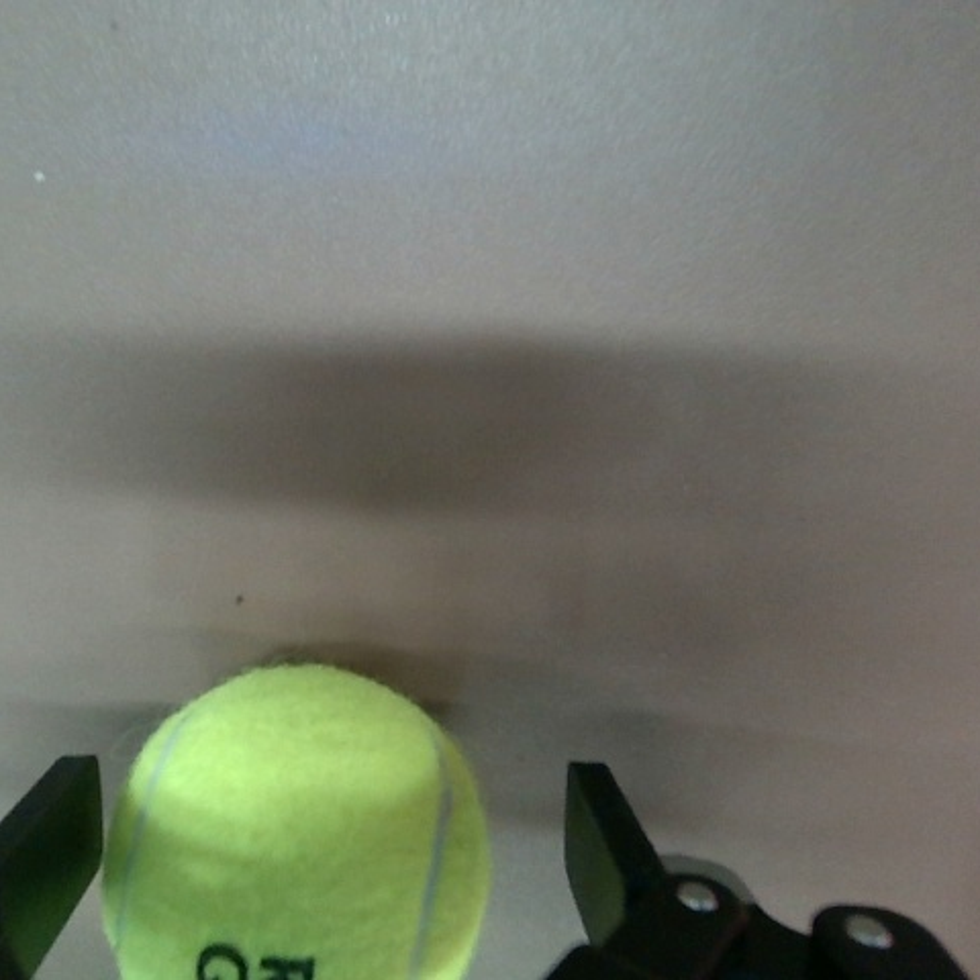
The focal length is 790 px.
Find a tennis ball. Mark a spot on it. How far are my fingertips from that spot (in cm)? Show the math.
Where the fingertips would meet: pixel (341, 780), depth ≈ 16.4 cm
Tennis ball: pixel (299, 836), depth ≈ 12.2 cm
Forward = object depth - fingertip depth = 12.2 - 16.4 = -4.2 cm
Right of the fingertips ≈ -0.4 cm
Down from the fingertips ≈ -0.7 cm
Distance = √(forward² + right² + down²) = √((-4.2)² + (-0.4)² + (-0.7)²) = 4.3 cm
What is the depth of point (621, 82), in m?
0.121
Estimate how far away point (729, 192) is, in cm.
12.6
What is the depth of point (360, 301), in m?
0.136
